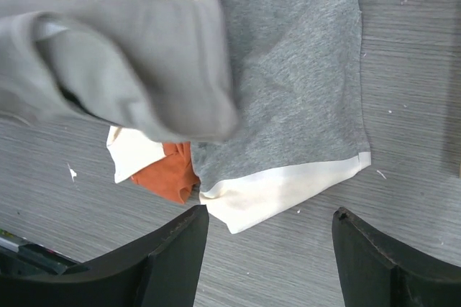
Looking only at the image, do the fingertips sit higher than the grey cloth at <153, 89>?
no
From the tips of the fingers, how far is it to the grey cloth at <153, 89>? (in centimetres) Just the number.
13.0
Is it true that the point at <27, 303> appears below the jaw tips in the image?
yes
